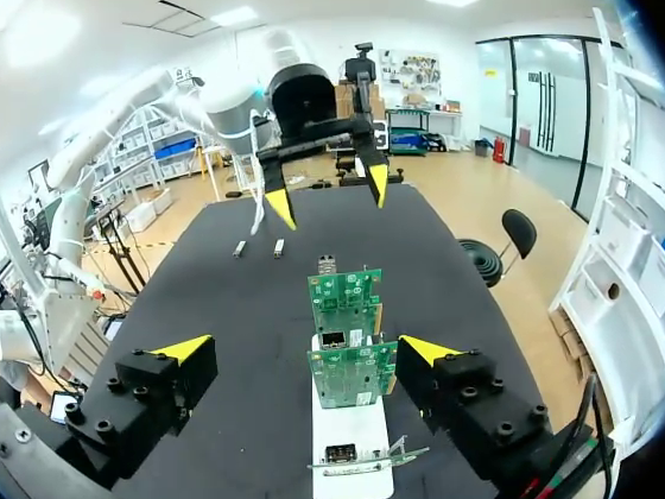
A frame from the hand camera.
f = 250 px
* **depth to the metal network port located at (333,338) (centimeters):** 15.8
* **depth at point (159,220) (centimeters):** 257.6
* **measured depth of point (343,40) (centimeters):** 279.7
* **nearer the camera, point (314,391) or point (214,314):** point (314,391)
* **more remote of point (353,61) and point (242,244):** point (353,61)
* **distance camera to point (381,226) (centimeters):** 55.7
